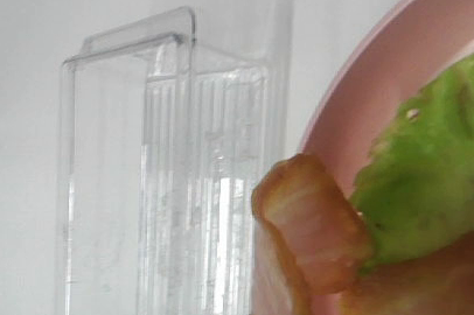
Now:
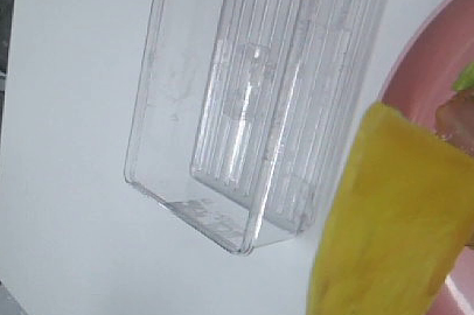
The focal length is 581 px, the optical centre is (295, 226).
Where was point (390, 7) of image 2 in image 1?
[289, 125]
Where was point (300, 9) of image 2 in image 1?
[183, 147]
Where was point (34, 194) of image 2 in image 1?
out of view
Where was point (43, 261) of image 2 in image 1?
out of view
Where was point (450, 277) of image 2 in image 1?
out of view
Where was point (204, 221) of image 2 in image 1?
out of view
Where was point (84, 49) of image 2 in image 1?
[33, 231]
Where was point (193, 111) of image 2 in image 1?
[126, 276]
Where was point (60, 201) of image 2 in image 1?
out of view
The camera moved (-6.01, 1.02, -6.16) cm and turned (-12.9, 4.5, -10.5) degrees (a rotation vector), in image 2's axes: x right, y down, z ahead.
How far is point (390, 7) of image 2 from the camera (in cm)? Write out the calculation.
Same point in image 1: (289, 125)
Lens distortion: small
Without the rotation = (289, 125) rotated by (12.9, -4.5, 10.5) degrees = (274, -21)
Parallax in x = 274 - 390 = -116 px
Pixels from centre = 274 - 295 = -21 px
Depth = (focal length * move right - pixels from centre * move ahead) / parallax = (581 * (-6.01) - (-21) * (-6.16)) / (-116) = (-3491.81 - 129.36) / (-116) = -3621.17 / (-116) = 31.2 cm
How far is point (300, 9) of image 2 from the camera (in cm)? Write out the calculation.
Same point in image 1: (183, 147)
Lens distortion: small
Without the rotation = (183, 147) rotated by (12.9, -4.5, 10.5) degrees = (157, -21)
Parallax in x = 157 - 300 = -143 px
Pixels from centre = 157 - 295 = -138 px
Depth = (focal length * move right - pixels from centre * move ahead) / parallax = (581 * (-6.01) - (-138) * (-6.16)) / (-143) = (-3491.81 - 850.08) / (-143) = -4341.89 / (-143) = 30.4 cm
